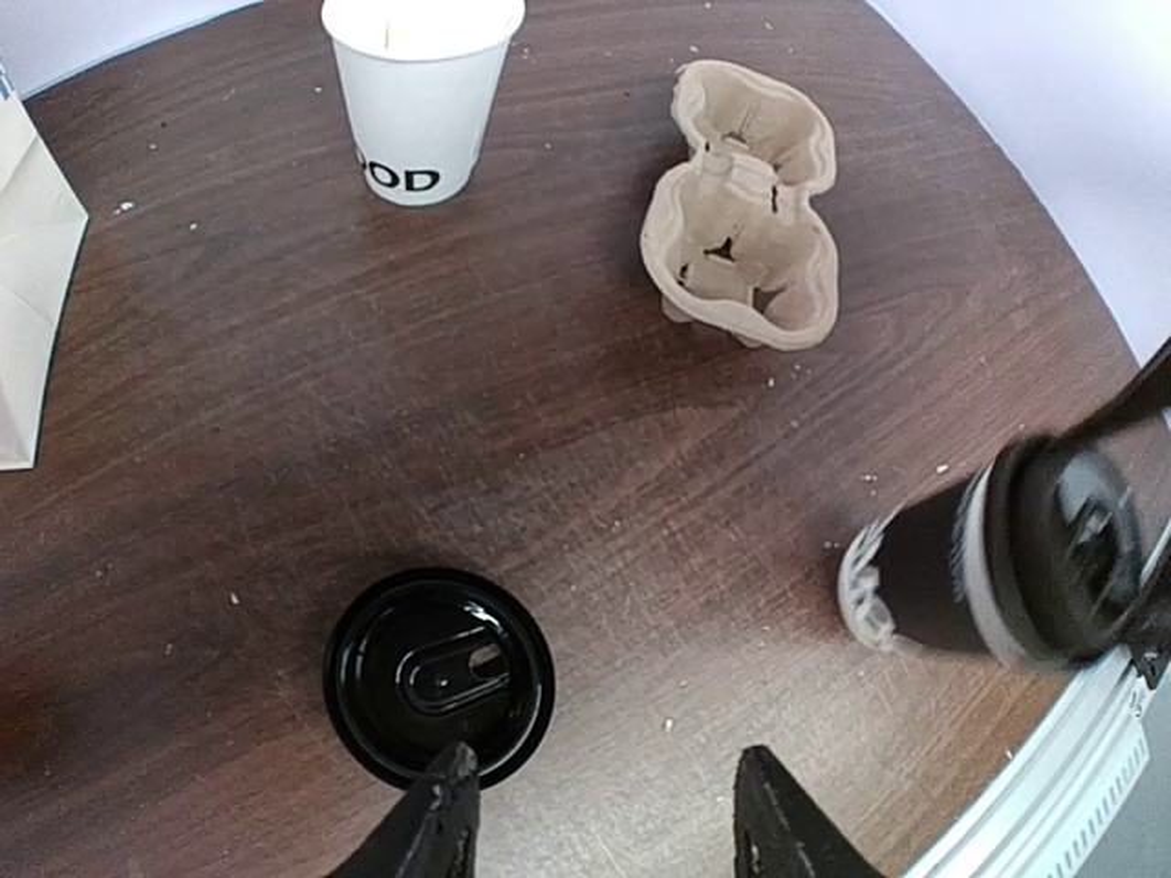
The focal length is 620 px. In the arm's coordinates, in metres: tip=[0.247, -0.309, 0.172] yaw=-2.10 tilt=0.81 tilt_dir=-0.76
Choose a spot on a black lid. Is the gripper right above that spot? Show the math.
Black lid: at (436, 657)
Spot straight below the gripper: (521, 719)
Gap right in the image ≈ -0.033 m
Gap up in the image ≈ 0.023 m
Image right, in the arm's axes = (cos(yaw), sin(yaw)) = (cos(-2.10), sin(-2.10)) = (-0.505, -0.863)
Image up, in the arm's axes = (-sin(yaw), cos(yaw)) = (0.863, -0.505)
Move = gap right * image right + gap up * image up = -0.033 * (-0.505, -0.863) + 0.023 * (0.863, -0.505) = (0.037, 0.017) m
Target = tip + move = (0.247, -0.309) + (0.037, 0.017) = (0.284, -0.292) m
Length of the move = sqrt(0.037^2 + 0.017^2) = 0.041 m
Lined up (within 0.02 m)? 0.041 >= 0.02, so no
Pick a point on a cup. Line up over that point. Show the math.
Cup: at (421, 63)
Spot straight below the gripper: (521, 719)
Gap right in the image ≈ -0.065 m
Gap up in the image ≈ 0.233 m
Image right, in the arm's axes = (cos(yaw), sin(yaw)) = (cos(-2.10), sin(-2.10)) = (-0.505, -0.863)
Image up, in the arm's axes = (-sin(yaw), cos(yaw)) = (0.863, -0.505)
Move = gap right * image right + gap up * image up = -0.065 * (-0.505, -0.863) + 0.233 * (0.863, -0.505) = (0.234, -0.062) m
Target = tip + move = (0.247, -0.309) + (0.234, -0.062) = (0.481, -0.371) m
Length of the move = sqrt(0.234^2 + (-0.062)^2) = 0.242 m
Lined up already (within 0.02 m)? 0.242 >= 0.02, so no
